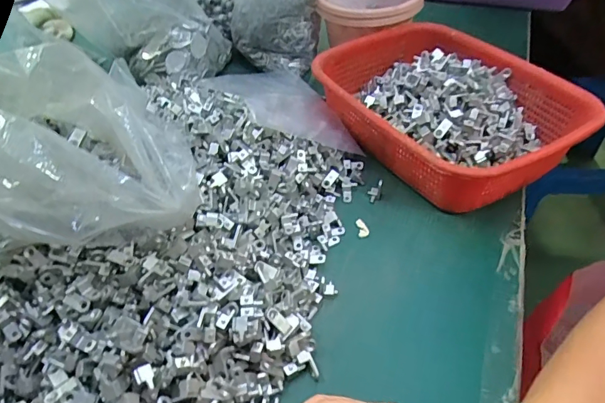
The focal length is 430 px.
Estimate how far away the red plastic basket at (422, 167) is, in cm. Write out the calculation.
Edge pixels: (317, 55), (551, 170)
Actual span ≈ 30.0 cm
Apparent span = √((551 − 317)² + (170 − 55)²) = 261 px
Distance from the camera = focal length × actual span ÷ apparent span = 430 × 30.0 ÷ 261 = 49.4 cm
